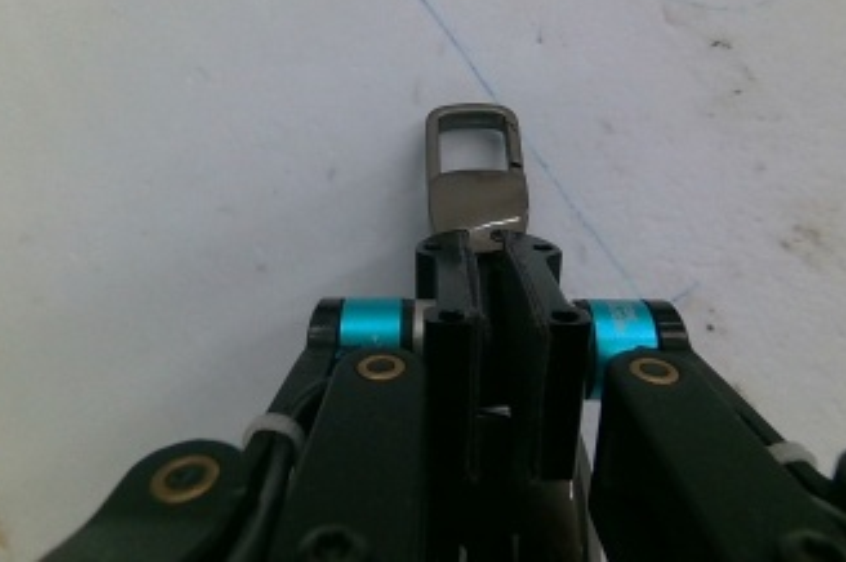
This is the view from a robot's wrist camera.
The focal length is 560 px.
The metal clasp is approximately 17 mm in width.
